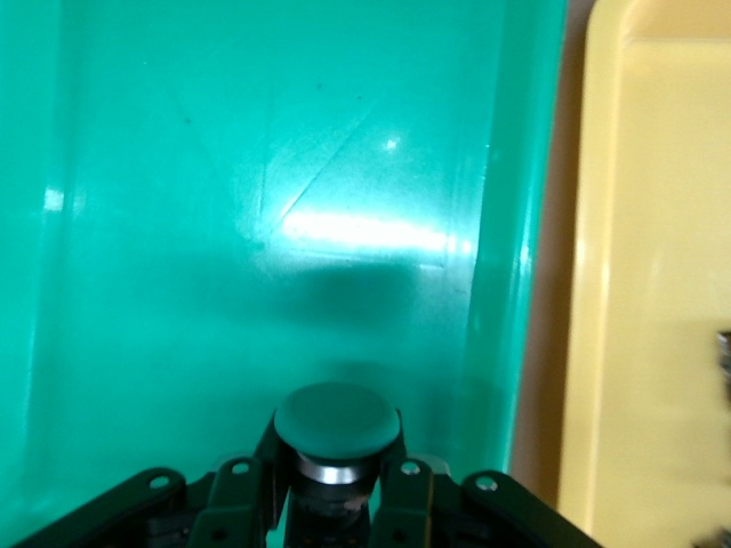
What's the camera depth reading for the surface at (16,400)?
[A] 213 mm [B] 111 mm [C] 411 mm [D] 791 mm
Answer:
A
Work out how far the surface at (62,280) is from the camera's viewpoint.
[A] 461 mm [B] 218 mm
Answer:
B
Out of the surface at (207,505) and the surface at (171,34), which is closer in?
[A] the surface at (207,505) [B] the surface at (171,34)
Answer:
A
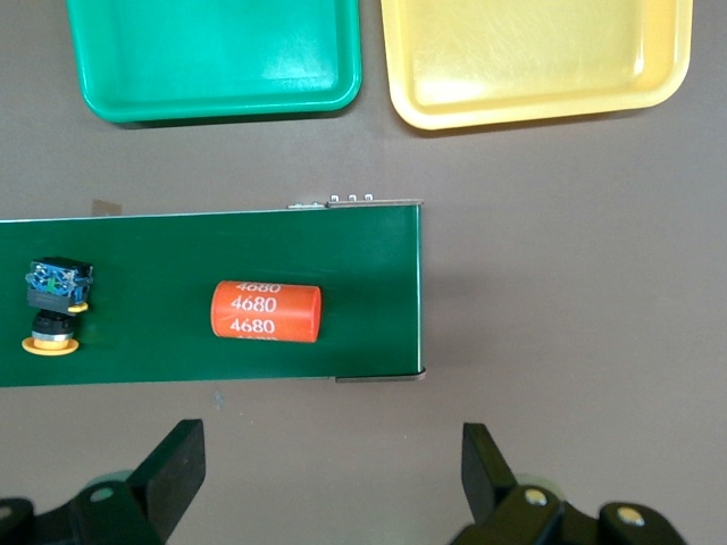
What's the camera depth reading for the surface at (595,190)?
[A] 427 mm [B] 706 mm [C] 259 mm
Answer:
A
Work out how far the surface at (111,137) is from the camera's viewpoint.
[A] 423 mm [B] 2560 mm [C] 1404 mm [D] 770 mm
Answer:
A
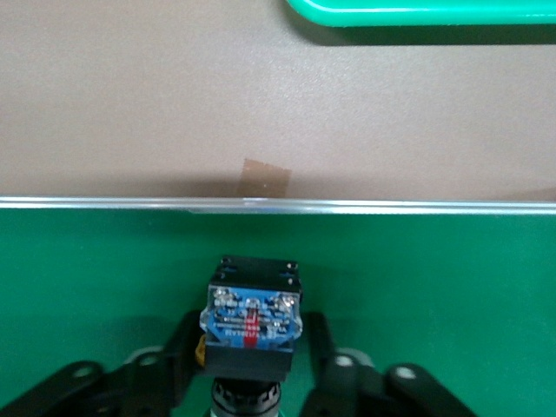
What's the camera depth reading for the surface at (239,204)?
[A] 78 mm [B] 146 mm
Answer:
B
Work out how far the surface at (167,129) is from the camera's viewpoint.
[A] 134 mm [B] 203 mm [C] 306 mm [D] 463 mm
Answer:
B
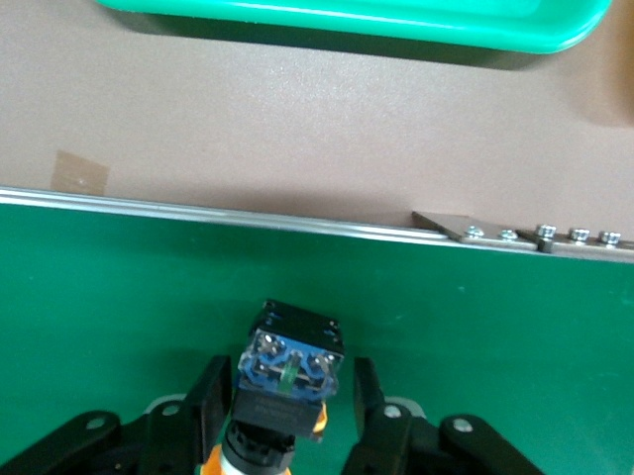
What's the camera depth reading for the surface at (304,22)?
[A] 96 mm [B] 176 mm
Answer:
B
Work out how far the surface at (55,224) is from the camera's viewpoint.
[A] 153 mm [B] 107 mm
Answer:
A
